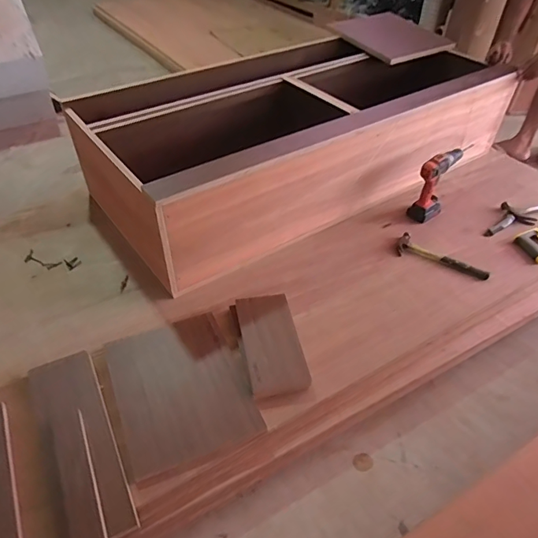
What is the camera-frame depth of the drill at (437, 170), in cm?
151.2
